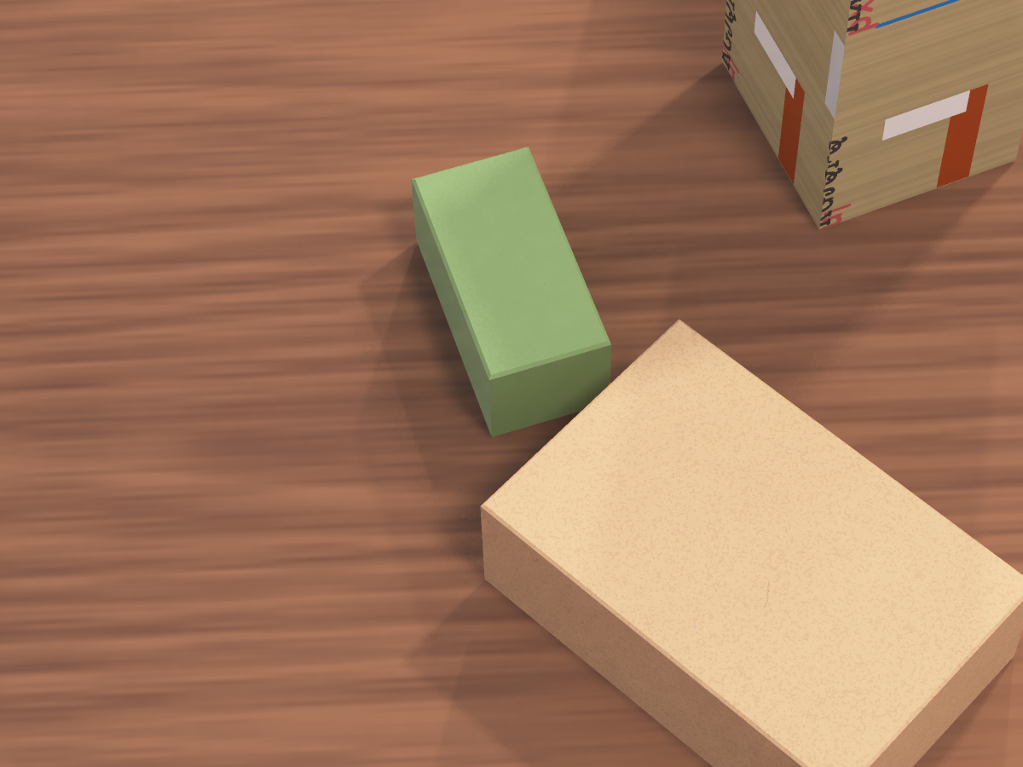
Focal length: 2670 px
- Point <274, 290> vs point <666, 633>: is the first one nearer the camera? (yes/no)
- no
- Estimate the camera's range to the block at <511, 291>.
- 75 cm
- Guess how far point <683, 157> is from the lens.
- 82 cm
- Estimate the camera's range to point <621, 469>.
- 71 cm
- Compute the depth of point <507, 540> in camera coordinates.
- 71 cm
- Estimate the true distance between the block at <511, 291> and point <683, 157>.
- 9 cm
